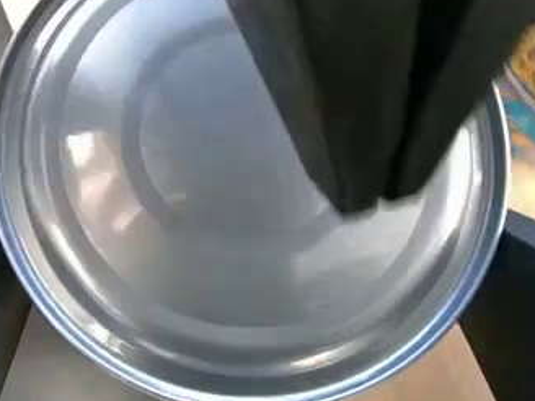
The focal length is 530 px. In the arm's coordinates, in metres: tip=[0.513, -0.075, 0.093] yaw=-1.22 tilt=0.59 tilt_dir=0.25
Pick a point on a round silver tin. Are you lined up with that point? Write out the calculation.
Round silver tin: at (252, 304)
Spot straight below the gripper: (247, 217)
Error right in the picture: about -0.001 m
Error up in the picture: about -0.015 m
Picture right, in the arm's axes = (cos(yaw), sin(yaw)) = (cos(-1.22), sin(-1.22)) = (0.344, -0.939)
Picture up, in the arm's axes = (-sin(yaw), cos(yaw)) = (0.939, 0.344)
Move = error right * picture right + error up * picture up = -0.001 * (0.344, -0.939) + (-0.015) * (0.939, 0.344) = (-0.014, -0.004) m
Goal = tip + move = (0.513, -0.075) + (-0.014, -0.004) = (0.499, -0.079) m
Length of the move = sqrt((-0.014)^2 + (-0.004)^2) = 0.015 m
Lined up (within 0.02 m)? 0.015 < 0.02, so yes
